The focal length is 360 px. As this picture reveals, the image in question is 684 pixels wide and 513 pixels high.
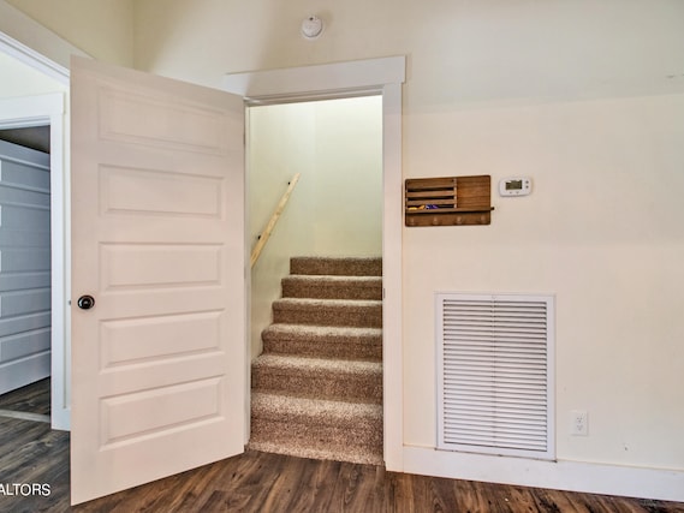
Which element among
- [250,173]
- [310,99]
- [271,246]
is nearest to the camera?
[310,99]

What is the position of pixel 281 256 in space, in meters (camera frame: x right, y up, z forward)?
(-0.55, 0.00, 3.25)

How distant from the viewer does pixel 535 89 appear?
190cm

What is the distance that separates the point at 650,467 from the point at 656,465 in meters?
0.03

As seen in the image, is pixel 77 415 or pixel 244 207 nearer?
pixel 77 415

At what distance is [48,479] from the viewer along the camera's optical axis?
1.83 metres

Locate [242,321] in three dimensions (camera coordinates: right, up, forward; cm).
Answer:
(-59, -38, 209)

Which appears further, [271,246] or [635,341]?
[271,246]

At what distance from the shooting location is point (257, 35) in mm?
2111

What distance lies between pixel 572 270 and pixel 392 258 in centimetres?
90

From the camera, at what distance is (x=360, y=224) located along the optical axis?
418 cm

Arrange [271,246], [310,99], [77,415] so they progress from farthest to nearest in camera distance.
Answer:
1. [271,246]
2. [310,99]
3. [77,415]

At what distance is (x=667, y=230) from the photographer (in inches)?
71.6

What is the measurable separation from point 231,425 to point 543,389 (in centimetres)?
170

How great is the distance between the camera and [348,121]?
4233mm

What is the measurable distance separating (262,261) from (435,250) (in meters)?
1.40

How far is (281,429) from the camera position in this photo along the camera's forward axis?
7.23ft

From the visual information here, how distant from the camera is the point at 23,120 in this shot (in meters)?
2.37

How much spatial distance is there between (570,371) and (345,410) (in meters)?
1.24

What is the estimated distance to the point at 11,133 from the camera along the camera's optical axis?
10.1 feet

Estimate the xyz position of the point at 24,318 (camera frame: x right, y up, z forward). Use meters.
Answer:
(-2.84, -0.56, 3.11)

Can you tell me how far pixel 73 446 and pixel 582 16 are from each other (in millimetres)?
3242
